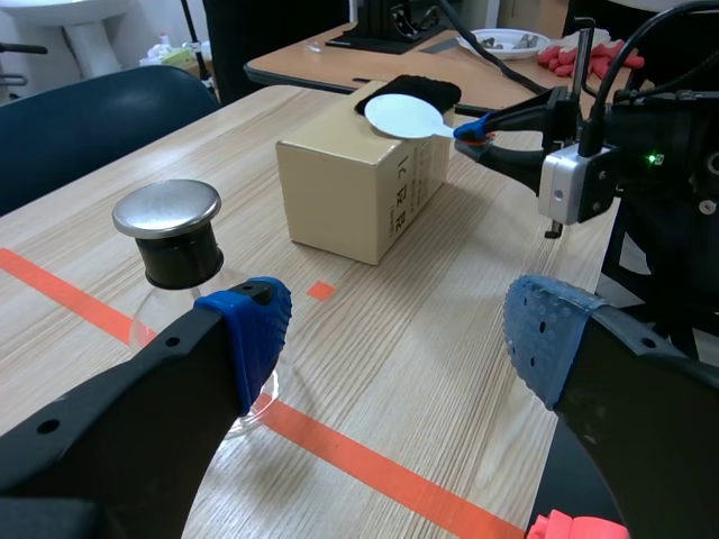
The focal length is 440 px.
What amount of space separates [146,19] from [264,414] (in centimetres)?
239.4

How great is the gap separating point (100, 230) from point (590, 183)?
1.509 feet

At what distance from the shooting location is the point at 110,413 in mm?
71

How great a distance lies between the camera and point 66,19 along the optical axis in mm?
1821

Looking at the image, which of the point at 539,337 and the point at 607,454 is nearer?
the point at 607,454

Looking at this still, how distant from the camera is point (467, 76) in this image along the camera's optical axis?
78.1 cm

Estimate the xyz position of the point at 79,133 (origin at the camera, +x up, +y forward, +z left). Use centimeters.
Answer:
(19.5, 58.4, 37.9)

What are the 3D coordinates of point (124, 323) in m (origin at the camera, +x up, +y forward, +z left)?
(-0.038, 0.364, 0.198)

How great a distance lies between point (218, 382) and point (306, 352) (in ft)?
0.779

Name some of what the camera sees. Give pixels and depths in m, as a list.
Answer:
- black cloth (410, 88): 0.436 m

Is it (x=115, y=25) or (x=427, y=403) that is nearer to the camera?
(x=427, y=403)

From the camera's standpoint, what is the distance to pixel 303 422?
292mm

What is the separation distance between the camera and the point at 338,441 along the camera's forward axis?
0.281m

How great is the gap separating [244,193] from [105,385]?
46.1 centimetres

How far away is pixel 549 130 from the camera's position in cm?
31.5

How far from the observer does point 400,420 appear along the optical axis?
291 mm

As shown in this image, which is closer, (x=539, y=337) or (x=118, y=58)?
(x=539, y=337)

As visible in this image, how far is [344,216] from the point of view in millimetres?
385
